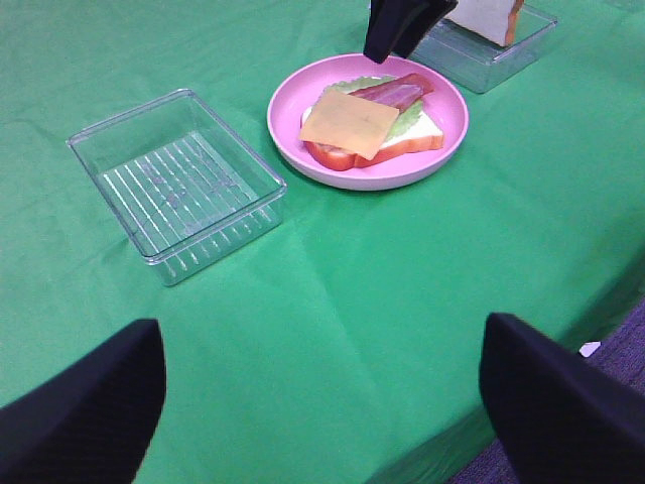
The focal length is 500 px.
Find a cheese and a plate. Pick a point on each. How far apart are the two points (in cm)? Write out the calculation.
Cheese: pixel (346, 121), depth ≈ 52.1 cm
Plate: pixel (444, 105), depth ≈ 54.3 cm
Gap in the image plane ≈ 11.1 cm
Depth gap = 54.3 - 52.1 = 2.2 cm
Total distance = sqrt(gap in the image plane^2 + depth gap^2) = sqrt(11.1^2 + 2.2^2) = 11.3 cm
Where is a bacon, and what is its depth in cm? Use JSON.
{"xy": [397, 93], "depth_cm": 54.5}
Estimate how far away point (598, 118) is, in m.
0.554
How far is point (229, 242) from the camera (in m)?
0.438
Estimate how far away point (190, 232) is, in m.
0.463
